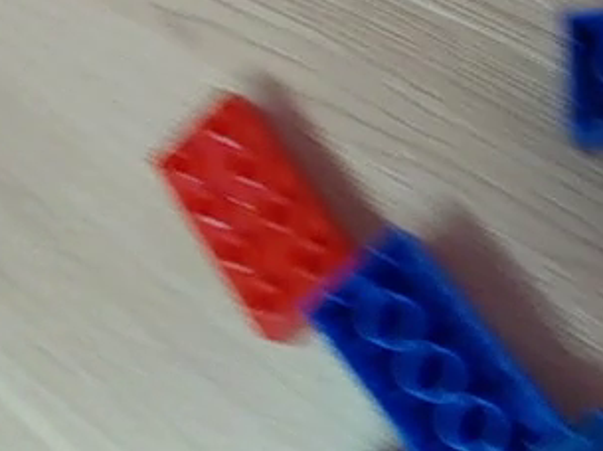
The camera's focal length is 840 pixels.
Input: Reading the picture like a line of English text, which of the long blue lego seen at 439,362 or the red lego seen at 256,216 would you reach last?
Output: the long blue lego
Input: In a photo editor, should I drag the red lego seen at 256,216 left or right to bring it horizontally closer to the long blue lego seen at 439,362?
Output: right
